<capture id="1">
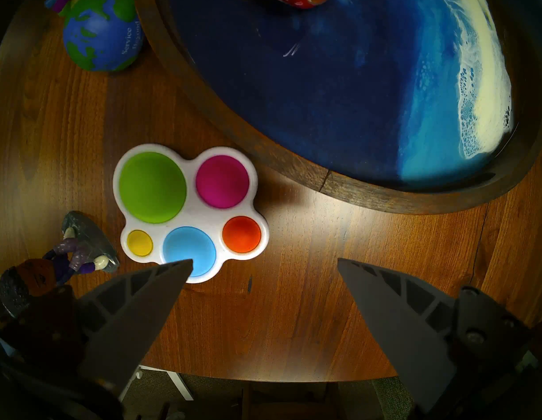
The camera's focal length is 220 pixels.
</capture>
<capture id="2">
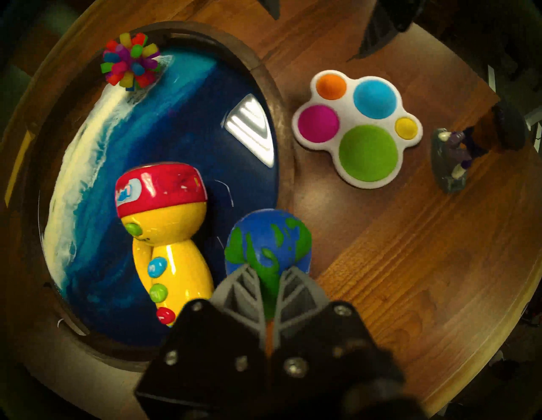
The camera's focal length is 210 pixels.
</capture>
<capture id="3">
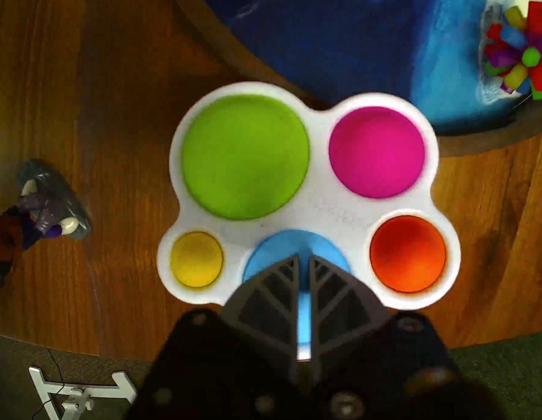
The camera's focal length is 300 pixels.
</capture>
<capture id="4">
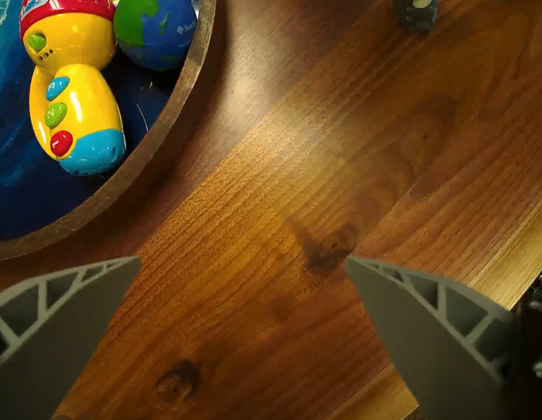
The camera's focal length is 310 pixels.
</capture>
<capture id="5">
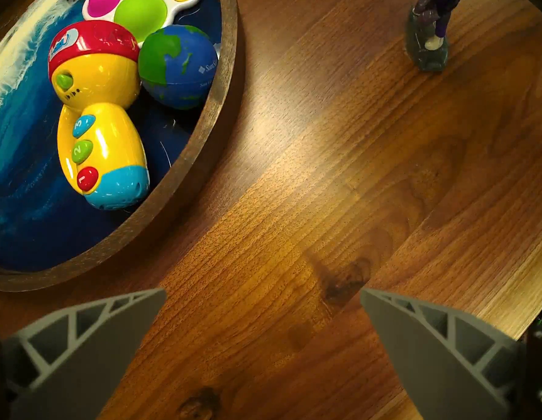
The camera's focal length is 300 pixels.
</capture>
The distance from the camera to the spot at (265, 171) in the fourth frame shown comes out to 255 millimeters.
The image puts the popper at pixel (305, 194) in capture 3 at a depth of 129 millimeters.
